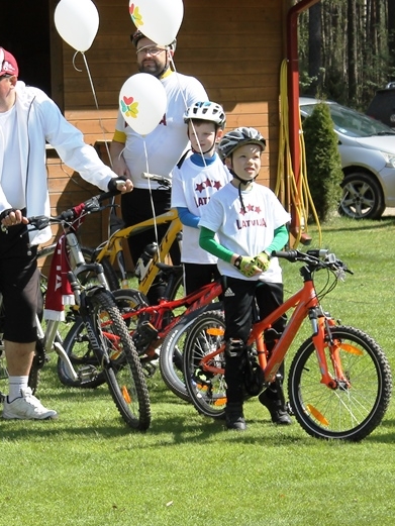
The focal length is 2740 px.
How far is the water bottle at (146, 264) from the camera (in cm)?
1704.7
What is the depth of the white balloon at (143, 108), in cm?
1676.6
